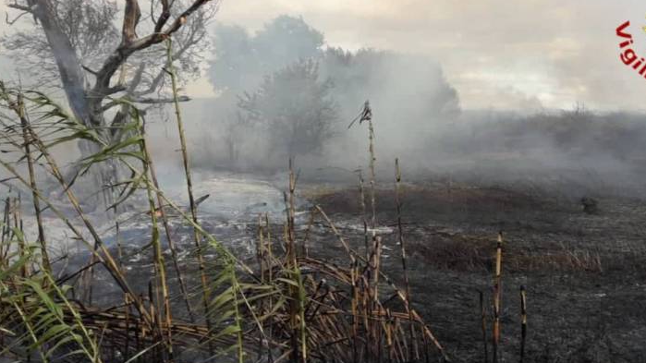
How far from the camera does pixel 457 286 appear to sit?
8.28 m

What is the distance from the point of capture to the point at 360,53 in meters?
41.1

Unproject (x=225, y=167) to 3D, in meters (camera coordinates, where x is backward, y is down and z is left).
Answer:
(-26.28, -0.56, 3.94)

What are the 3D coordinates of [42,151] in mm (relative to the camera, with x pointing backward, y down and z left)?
(-3951, -180, 1695)

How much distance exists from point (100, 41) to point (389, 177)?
1093 centimetres

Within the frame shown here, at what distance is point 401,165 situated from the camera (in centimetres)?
2875

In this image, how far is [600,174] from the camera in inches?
974

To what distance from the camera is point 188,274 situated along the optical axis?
8.63m

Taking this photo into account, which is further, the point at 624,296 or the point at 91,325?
the point at 624,296

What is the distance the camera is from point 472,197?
1632cm

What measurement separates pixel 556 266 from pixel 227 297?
699 centimetres

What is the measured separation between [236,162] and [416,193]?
42.0 ft

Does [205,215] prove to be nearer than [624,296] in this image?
No

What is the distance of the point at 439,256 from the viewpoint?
997cm

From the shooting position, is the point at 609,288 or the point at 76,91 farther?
the point at 76,91

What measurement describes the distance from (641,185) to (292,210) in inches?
786

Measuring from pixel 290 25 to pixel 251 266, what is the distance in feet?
111

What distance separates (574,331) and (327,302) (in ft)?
8.16

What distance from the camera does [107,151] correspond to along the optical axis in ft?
11.2

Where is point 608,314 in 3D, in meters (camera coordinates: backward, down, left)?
(-7.11, 1.43, -3.07)

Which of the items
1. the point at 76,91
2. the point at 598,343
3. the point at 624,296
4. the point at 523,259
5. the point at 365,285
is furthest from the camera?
the point at 76,91

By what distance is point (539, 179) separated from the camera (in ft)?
73.9

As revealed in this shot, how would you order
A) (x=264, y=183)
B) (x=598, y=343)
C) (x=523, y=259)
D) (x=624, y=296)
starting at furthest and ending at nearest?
1. (x=264, y=183)
2. (x=523, y=259)
3. (x=624, y=296)
4. (x=598, y=343)
